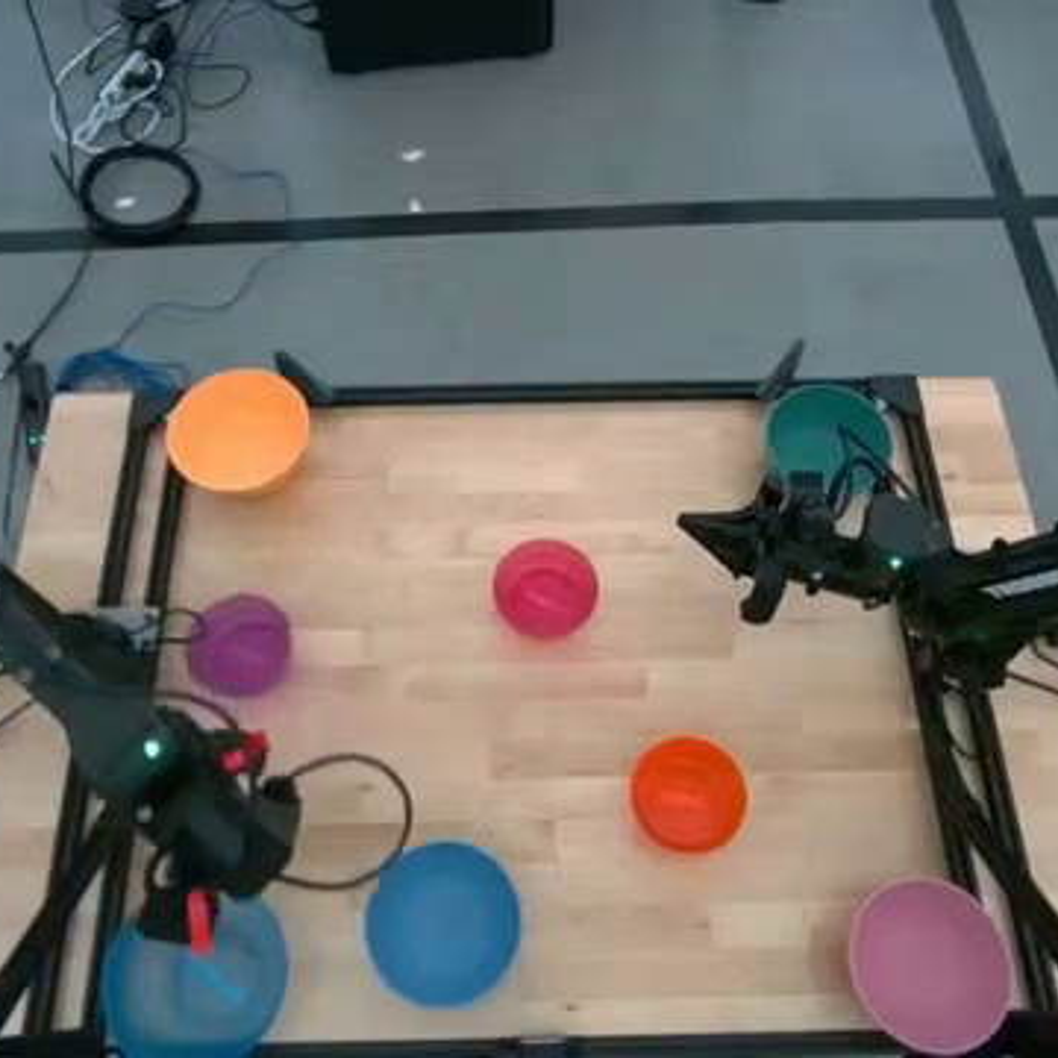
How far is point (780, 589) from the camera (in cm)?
83.2
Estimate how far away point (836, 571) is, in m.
0.886
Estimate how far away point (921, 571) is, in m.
0.862
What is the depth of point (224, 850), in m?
0.675
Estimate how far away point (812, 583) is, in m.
0.904
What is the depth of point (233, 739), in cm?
86.1
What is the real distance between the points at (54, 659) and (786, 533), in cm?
62.6
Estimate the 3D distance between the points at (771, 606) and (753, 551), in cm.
6.4
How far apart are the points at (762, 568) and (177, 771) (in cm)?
50.8
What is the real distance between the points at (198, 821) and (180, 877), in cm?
14.2
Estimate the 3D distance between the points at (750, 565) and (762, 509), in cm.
6.3
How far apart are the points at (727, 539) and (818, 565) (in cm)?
8.8
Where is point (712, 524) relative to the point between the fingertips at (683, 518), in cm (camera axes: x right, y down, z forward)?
2.5, 0.6, -1.8
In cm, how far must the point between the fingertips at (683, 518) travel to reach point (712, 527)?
3.2
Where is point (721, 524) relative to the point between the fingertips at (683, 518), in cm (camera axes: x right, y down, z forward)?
3.4, 0.6, -1.8
